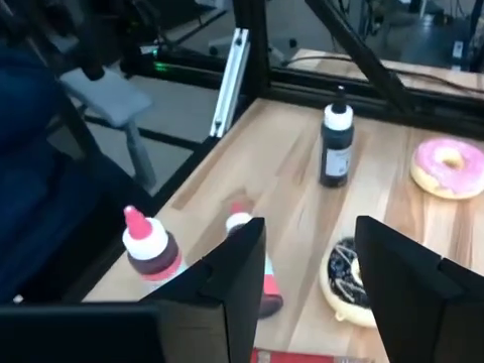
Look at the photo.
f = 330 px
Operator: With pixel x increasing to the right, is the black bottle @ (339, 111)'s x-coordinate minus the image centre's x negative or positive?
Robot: positive
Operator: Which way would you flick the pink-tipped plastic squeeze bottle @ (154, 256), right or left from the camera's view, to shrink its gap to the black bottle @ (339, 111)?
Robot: right
